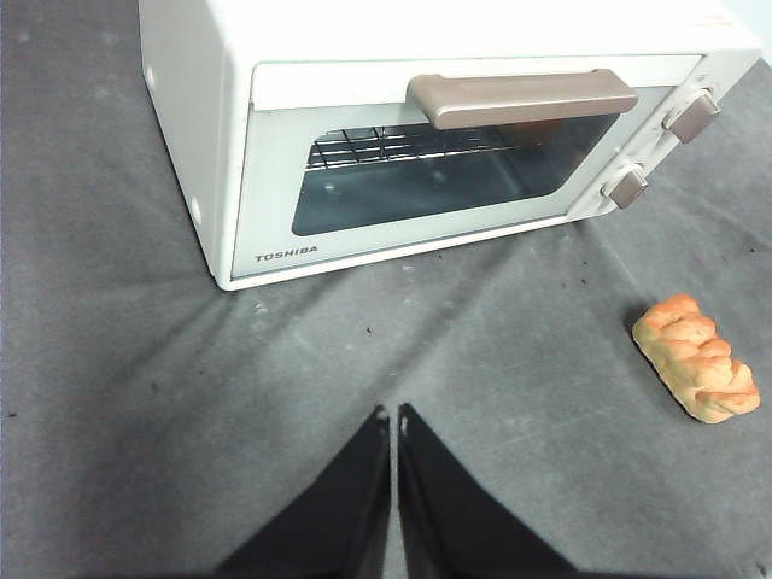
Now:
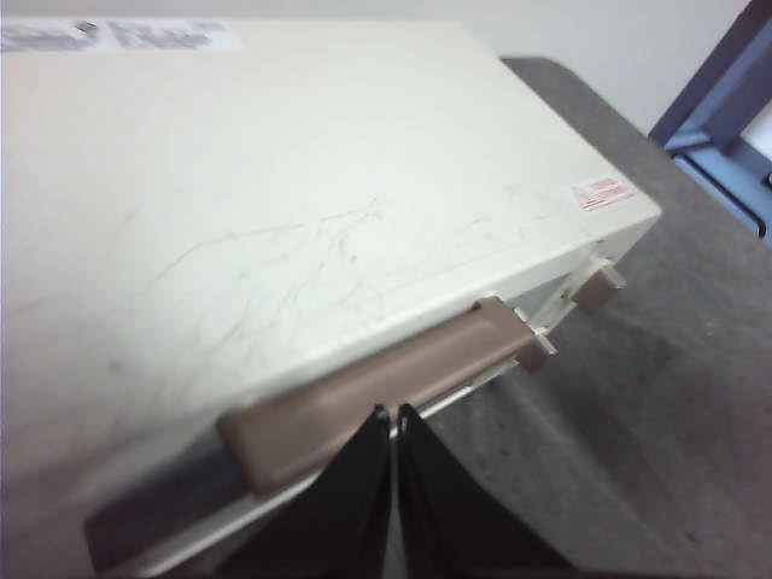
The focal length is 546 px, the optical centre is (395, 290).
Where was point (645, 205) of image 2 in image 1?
[750, 40]
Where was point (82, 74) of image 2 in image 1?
out of view
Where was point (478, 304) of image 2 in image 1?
[596, 70]
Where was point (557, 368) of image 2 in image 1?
[643, 233]
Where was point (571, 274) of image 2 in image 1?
[675, 89]
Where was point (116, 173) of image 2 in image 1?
out of view
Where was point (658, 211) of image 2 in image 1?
[760, 47]
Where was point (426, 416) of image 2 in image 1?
[521, 236]
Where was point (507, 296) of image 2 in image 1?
[618, 79]
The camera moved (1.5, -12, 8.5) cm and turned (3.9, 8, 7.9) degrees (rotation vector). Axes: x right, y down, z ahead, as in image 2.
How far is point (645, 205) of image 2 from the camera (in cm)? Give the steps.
Same point in image 1: (750, 40)
Lens distortion: small
Corrected for the turn = (750, 40) rotated by (-3.9, -8, -7.9) degrees = (611, 63)
Disparity in y = 63 - 205 = -142 px
Pixels from centre = 63 - 290 = -227 px
Depth = (focal length * move down - pixels from centre * move ahead) / disparity = (546 * (-12) - (-227) * 8.5) / (-142) = (-6552 - (-1929.5)) / (-142) = -4622.5 / (-142) = 32.6 cm
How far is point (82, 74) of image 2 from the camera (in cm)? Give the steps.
Same point in image 1: out of view, so can't triangulate
Depth by eye: about 23.3 cm
